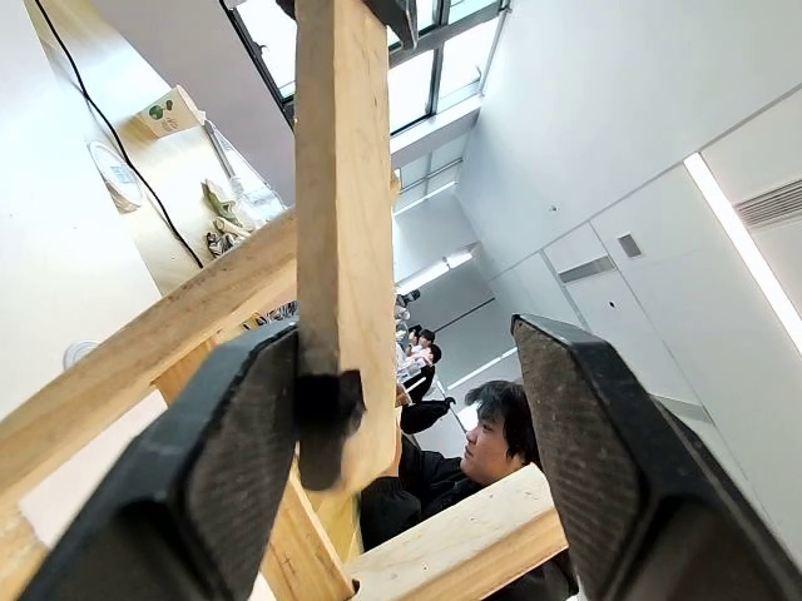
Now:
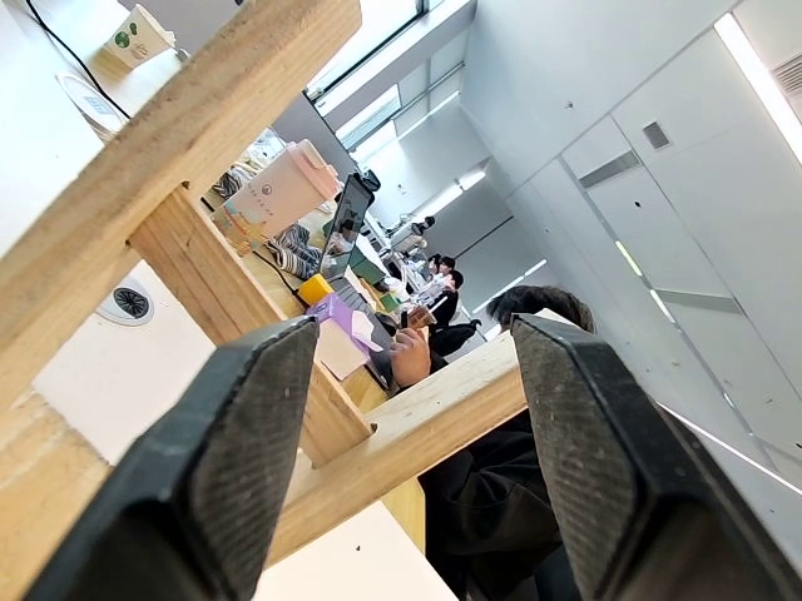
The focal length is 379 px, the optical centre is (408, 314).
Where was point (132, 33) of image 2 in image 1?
[167, 108]
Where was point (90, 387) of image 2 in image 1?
[60, 487]
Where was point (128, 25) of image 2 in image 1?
[164, 101]
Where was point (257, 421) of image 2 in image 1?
on the gripper
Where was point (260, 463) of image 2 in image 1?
on the gripper
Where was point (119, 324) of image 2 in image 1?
hidden
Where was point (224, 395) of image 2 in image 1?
on the gripper
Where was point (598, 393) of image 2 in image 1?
on the gripper
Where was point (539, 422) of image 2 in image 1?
on the gripper
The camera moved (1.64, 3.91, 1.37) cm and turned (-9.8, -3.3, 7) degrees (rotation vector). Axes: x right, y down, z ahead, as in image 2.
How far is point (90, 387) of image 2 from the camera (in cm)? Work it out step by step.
In image 1: (60, 487)
Lens distortion: small
Without the rotation = (60, 487) rotated by (9.8, 3.3, -7) degrees = (136, 442)
Disparity in y = 442 - 387 = 55 px
Pixels from centre = 442 - 314 = 128 px
Depth = (focal length * move down - pixels from centre * move ahead) / disparity = (379 * 3.91 - 128 * 1.37) / 55 = (1481.89 - 175.36) / 55 = 1306.53 / 55 = 23.8 cm
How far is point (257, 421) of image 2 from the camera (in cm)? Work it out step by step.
In image 1: it moves with the camera, so can't triangulate
Depth ~ 7.0 cm
